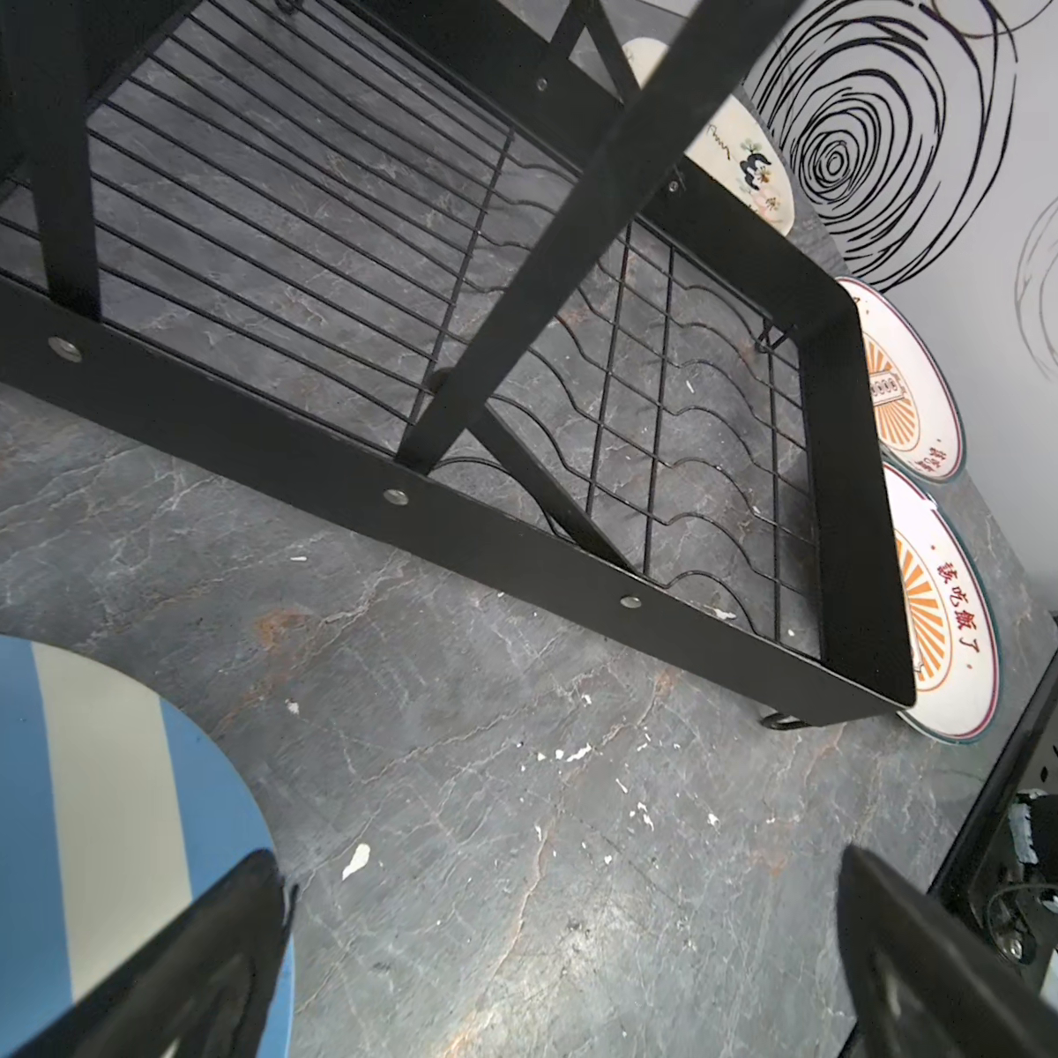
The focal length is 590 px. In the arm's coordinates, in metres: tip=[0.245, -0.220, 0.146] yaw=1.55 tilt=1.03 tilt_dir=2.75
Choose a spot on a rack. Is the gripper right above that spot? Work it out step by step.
Rack: pixel (349, 277)
Going straight down, the gripper lands at: (347, 866)
Offset right in the image ≈ -0.038 m
Offset up in the image ≈ 0.221 m
Image right, in the arm's axes = (cos(yaw), sin(yaw)) = (cos(1.55), sin(1.55)) = (0.021, 1.000)
Image up, in the arm's axes = (-sin(yaw), cos(yaw)) = (-1.000, 0.021)
Move = offset right × image right + offset up × image up = -0.038 × (0.021, 1.000) + 0.221 × (-1.000, 0.021) = (-0.222, -0.033) m
Target = tip + move = (0.245, -0.220) + (-0.222, -0.033) = (0.023, -0.253) m
Distance to move = √((-0.222)² + (-0.033)²) = 0.224 m
Lined up (within 0.02 m)? 0.224 ≥ 0.02, so no
